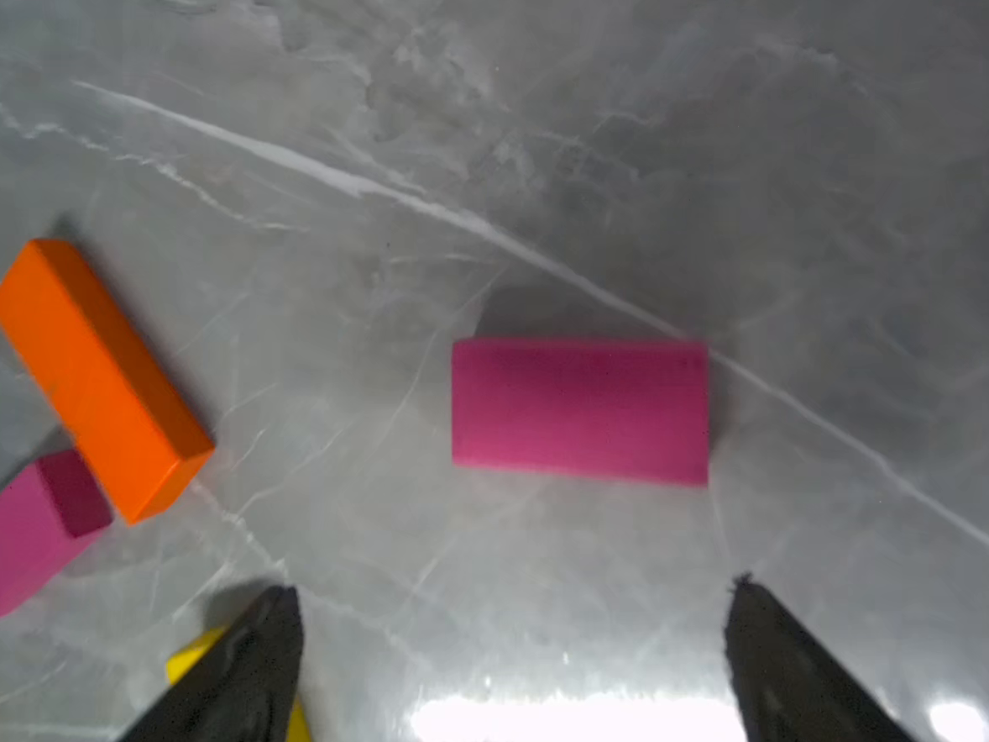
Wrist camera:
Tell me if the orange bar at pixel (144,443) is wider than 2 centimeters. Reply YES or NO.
YES.

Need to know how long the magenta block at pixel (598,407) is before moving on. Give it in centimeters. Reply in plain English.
Probably 5.9 centimeters.

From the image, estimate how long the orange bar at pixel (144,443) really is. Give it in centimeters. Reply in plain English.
I'd say 9.3 centimeters.

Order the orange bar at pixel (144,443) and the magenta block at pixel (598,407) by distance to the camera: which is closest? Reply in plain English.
It looks like the magenta block is nearer.

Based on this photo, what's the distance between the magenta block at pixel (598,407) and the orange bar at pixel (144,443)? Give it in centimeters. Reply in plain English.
About 13.8 centimeters apart.

